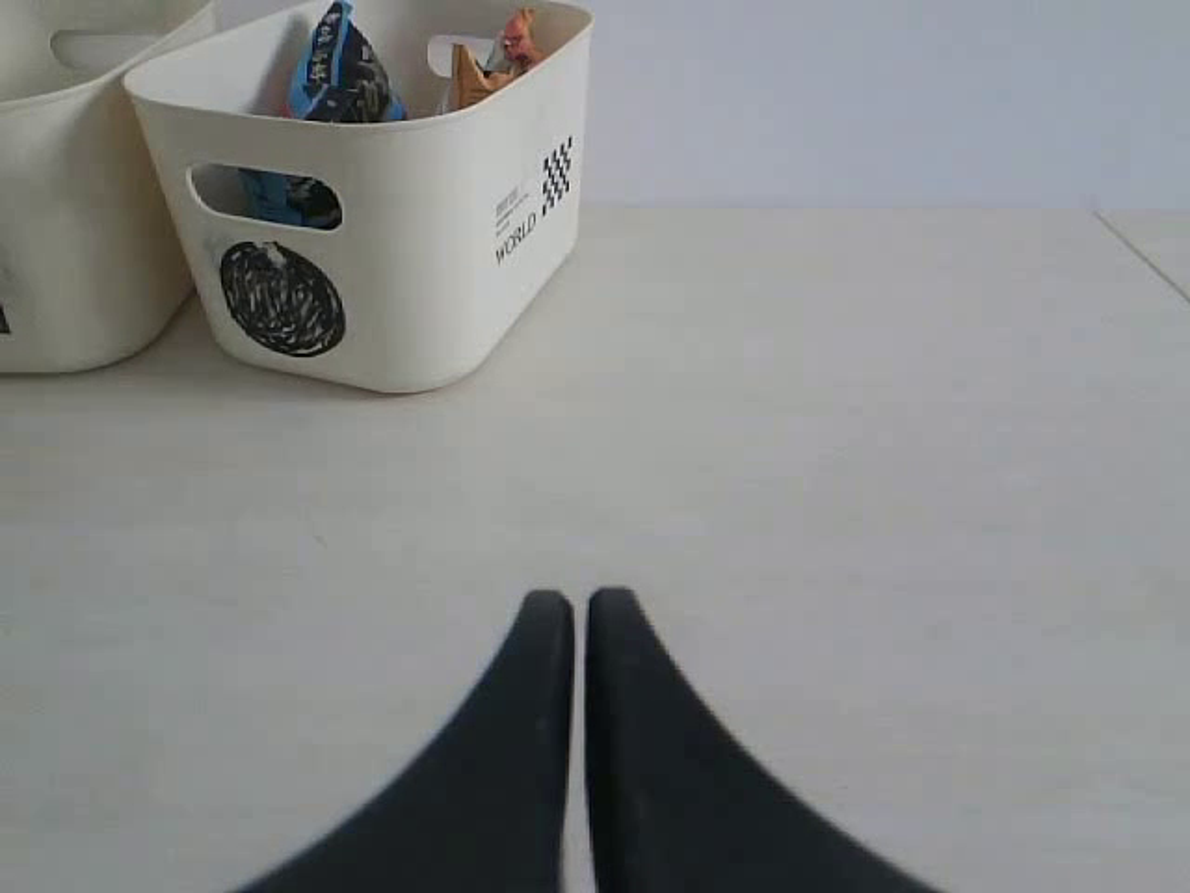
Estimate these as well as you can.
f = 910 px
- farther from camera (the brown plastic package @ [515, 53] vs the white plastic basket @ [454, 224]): The brown plastic package
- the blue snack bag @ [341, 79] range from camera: 50 cm
